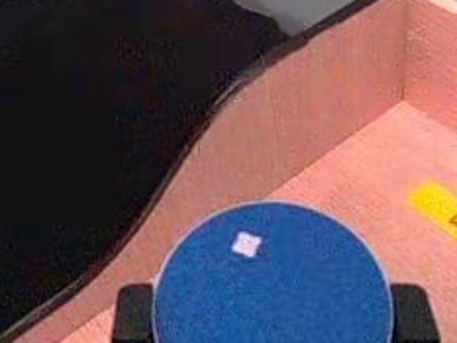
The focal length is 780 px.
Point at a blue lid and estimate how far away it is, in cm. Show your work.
Pixel: (273, 308)
Edges: (153, 313), (391, 313)
Apparent size = 391 - 153 = 238 px
Actual size ~ 4.6 cm
Distance = focal length * actual size / apparent size = 780 * 4.6 / 238 = 15.1 cm
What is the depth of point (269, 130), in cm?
25.3
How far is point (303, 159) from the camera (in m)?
0.274
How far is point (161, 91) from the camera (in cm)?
44.7
